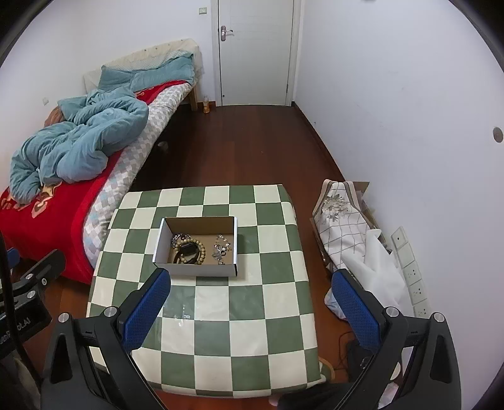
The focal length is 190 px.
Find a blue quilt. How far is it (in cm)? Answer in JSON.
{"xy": [91, 145], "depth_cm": 48.2}
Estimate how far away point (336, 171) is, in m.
1.299
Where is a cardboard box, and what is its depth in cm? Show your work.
Position in the image: (203, 228)
Opposite edges: (195, 217), (195, 276)
Apparent span = 276 − 217 = 59 px
Actual span ≈ 13.7 cm
Depth = focal length × actual span / apparent span = 190 × 13.7 / 59 = 44.1 cm
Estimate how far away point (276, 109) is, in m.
2.088
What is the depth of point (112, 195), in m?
0.585
